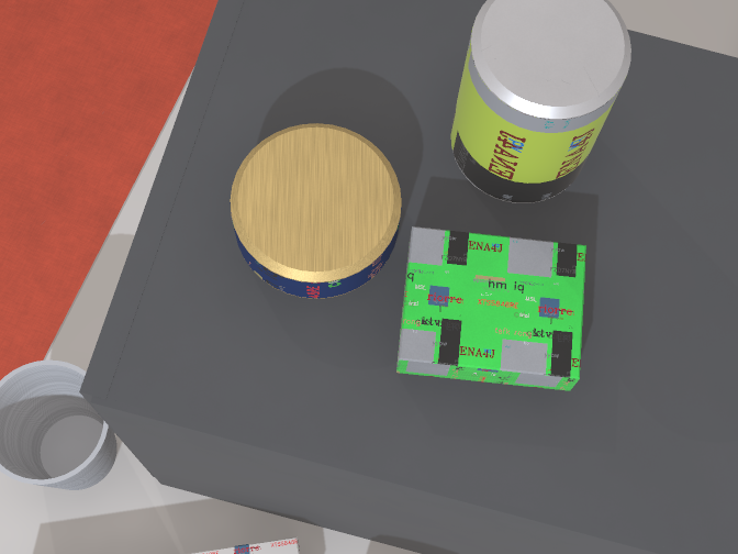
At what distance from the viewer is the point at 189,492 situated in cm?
85.1

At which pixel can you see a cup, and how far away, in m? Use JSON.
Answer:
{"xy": [46, 428], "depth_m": 0.854}

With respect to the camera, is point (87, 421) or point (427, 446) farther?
point (87, 421)

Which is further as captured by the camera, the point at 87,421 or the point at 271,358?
the point at 87,421

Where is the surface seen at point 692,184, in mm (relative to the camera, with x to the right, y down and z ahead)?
(174, -50, 653)

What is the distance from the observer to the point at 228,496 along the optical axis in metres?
0.82

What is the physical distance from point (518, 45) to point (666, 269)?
15.9 centimetres

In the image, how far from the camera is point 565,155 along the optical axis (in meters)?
0.59

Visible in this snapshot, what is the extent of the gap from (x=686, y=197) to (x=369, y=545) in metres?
0.34

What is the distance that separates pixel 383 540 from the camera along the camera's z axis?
825 millimetres

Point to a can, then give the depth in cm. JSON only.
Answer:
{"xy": [536, 93], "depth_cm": 54.4}

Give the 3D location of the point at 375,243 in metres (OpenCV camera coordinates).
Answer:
(0.003, -0.016, 0.600)

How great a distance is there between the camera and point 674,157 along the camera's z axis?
2.156 ft

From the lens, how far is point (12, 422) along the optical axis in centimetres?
80.2

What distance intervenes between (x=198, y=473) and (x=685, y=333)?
0.31 metres

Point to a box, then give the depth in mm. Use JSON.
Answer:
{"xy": [492, 309], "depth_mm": 598}

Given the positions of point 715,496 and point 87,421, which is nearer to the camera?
point 715,496

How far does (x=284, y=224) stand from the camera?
0.60 m

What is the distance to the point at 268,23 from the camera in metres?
0.68

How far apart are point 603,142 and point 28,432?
0.43 m
